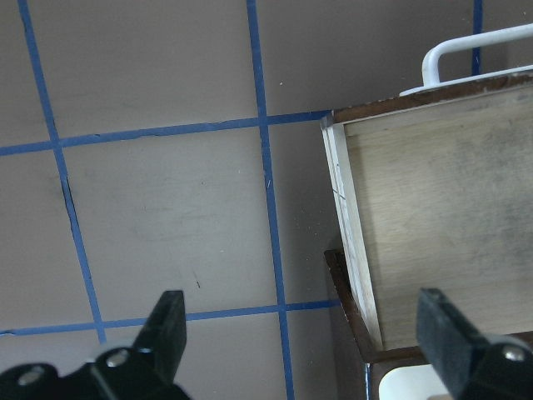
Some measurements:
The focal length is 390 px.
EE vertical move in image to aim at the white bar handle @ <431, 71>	Up
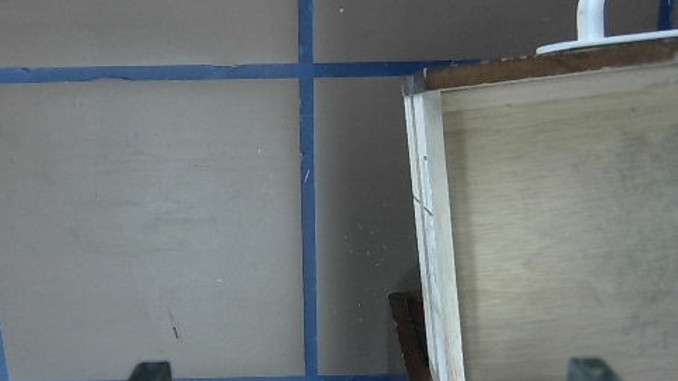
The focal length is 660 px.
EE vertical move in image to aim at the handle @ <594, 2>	Up
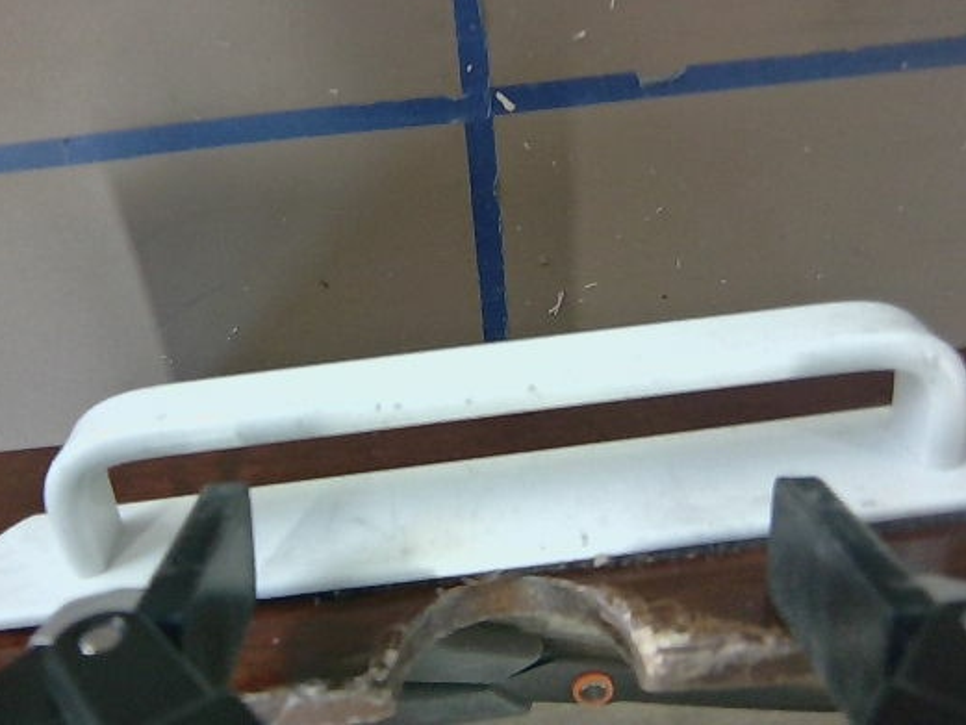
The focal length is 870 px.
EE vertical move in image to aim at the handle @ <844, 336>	Up
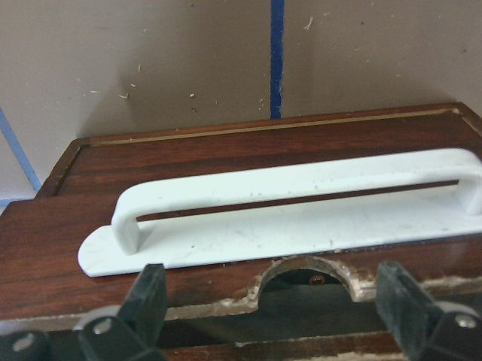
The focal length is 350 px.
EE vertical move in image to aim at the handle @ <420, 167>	Up
